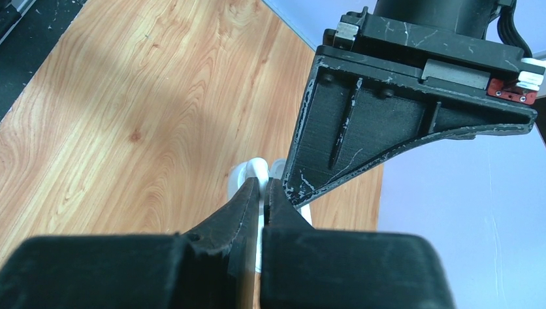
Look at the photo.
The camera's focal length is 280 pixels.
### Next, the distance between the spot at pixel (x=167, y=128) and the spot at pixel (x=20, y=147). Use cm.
Approx. 15.3 centimeters.

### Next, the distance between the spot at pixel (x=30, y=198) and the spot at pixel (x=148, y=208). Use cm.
Approx. 11.6 centimeters.

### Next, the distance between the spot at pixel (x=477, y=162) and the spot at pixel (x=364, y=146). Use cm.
Approx. 60.8 centimeters.

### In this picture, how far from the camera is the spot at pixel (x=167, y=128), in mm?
Approx. 378 millimeters.

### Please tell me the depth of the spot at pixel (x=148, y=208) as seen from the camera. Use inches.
Approx. 13.7 inches.

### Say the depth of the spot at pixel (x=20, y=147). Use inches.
Approx. 10.8 inches.

